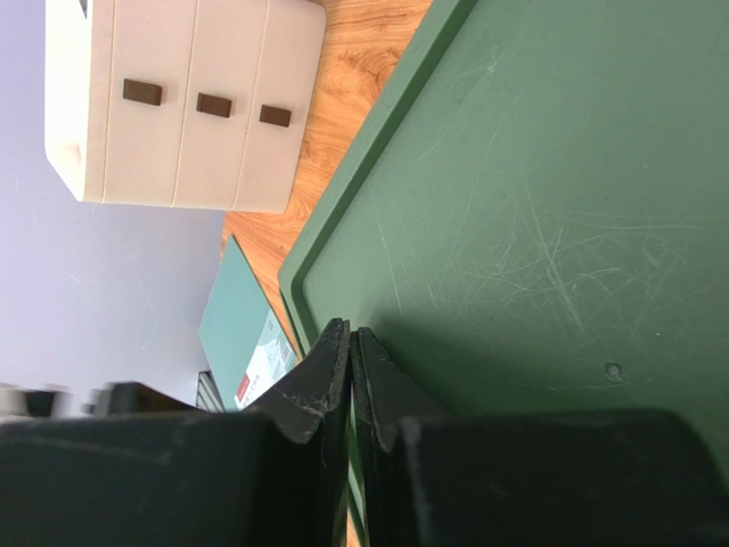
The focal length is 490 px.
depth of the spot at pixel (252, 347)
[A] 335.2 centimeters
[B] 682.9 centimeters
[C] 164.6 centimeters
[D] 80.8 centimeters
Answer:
D
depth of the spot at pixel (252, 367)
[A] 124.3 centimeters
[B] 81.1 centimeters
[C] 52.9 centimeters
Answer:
B
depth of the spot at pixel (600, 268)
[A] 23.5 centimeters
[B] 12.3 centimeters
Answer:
B
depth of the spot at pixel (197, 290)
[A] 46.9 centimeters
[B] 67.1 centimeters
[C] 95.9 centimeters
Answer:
C
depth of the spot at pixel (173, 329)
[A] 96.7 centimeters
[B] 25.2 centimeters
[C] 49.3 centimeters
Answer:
A
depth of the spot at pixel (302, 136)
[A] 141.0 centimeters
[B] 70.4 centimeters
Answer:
B
